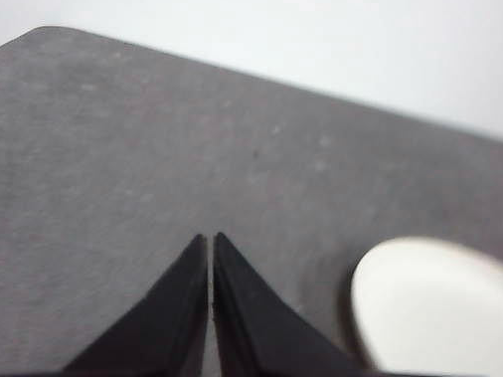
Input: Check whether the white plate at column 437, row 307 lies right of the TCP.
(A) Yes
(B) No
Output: (A)
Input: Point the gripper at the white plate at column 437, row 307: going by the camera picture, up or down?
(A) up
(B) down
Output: (B)
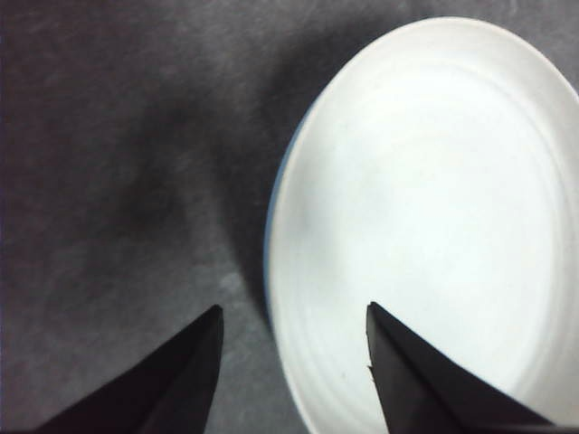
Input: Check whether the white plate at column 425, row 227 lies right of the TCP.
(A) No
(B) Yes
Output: (B)
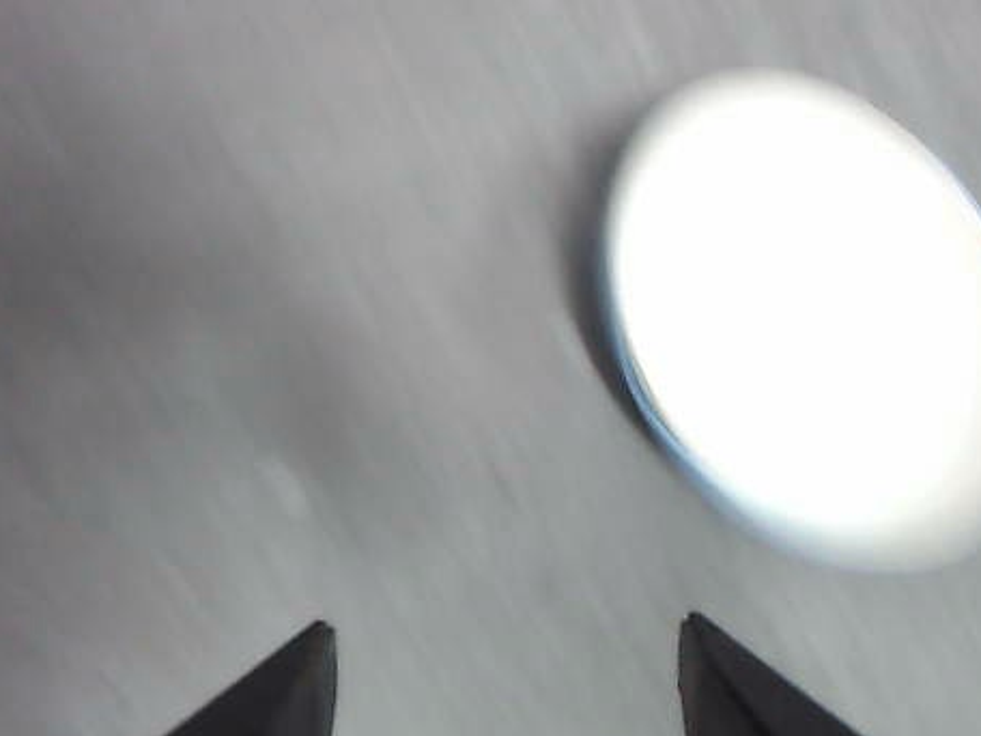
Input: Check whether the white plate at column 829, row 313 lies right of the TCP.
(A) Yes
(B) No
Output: (A)
